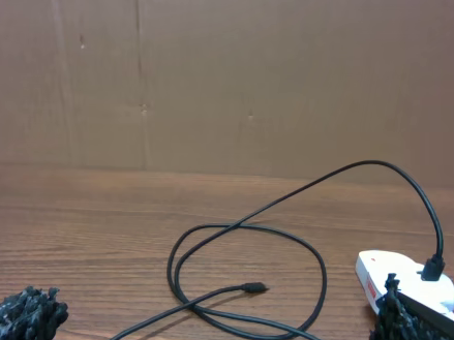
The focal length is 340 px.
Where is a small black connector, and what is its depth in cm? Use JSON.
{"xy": [433, 267], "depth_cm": 29.0}
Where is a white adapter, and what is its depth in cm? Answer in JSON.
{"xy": [379, 263], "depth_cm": 35.9}
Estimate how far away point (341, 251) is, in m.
0.427
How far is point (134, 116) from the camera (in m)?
0.613
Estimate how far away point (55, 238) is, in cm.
44.0
